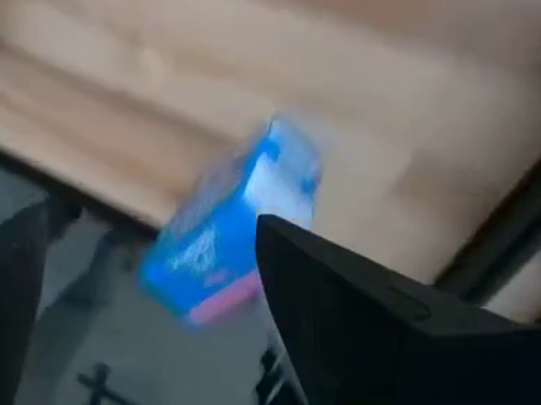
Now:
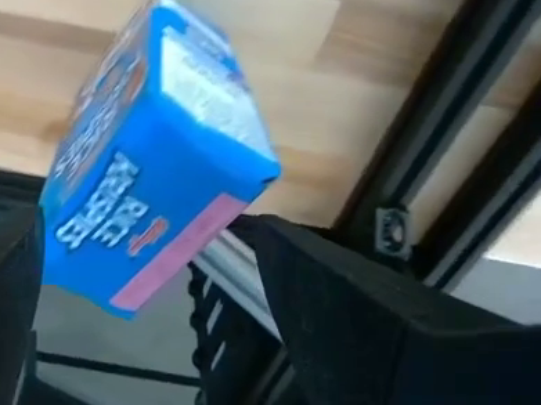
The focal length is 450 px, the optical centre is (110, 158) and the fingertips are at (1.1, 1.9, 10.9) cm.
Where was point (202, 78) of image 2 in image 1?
[276, 188]
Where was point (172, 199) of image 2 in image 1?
[237, 258]
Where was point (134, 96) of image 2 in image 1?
[226, 191]
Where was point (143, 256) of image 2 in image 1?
[210, 284]
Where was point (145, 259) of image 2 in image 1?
[214, 290]
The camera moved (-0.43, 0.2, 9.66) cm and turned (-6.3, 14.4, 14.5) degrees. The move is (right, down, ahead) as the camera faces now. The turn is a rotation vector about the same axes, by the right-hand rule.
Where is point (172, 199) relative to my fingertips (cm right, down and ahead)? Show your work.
Same point in image 1: (237, 258)
Lens distortion: small
With the camera's turn undone = (237, 258) rotated by (6.3, -14.4, -14.5) degrees = (134, 185)
Parallax in x = 134 - 172 = -38 px
Pixels from centre = 134 - 110 = 24 px
Depth = (focal length * move right - pixels from centre * move ahead) / parallax = (450 * (-0.43) - 24 * 9.66) / (-38) = (-193.5 - 231.84) / (-38) = -425.34 / (-38) = 11.2 cm
Right of the camera = (x - centre x) * depth / focal length = (172 - 110) * 11.2 / 450 = 1.5 cm
Down from the camera = (y - centre y) * depth / focal length = (199 - 158) * 11.2 / 450 = 1.0 cm
Offset = (right, down, depth) - fingertips = (1.5, 1.0, 11.2) - (1.1, 1.9, 10.9) = (0.4, -0.9, 0.3) cm
Between the fingers? maybe
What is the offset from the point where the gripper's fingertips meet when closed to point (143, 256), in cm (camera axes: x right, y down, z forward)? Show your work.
Same point in image 1: (210, 284)
Lens distortion: small
With the camera's turn undone = (210, 284) rotated by (6.3, -14.4, -14.5) degrees = (116, 216)
Parallax in y = 216 - 256 = -40 px
Pixels from centre = 216 - 158 = 58 px
Depth = (focal length * move down - pixels from centre * move ahead) / parallax = (450 * 0.2 - 58 * 9.66) / (-40) = (90 - 560.28) / (-40) = -470.28 / (-40) = 11.8 cm
Right of the camera = (x - centre x) * depth / focal length = (143 - 110) * 11.8 / 450 = 0.9 cm
Down from the camera = (y - centre y) * depth / focal length = (256 - 158) * 11.8 / 450 = 2.6 cm
Offset = (right, down, depth) - fingertips = (0.9, 2.6, 11.8) - (1.1, 1.9, 10.9) = (-0.2, 0.7, 0.9) cm
Between the fingers? maybe
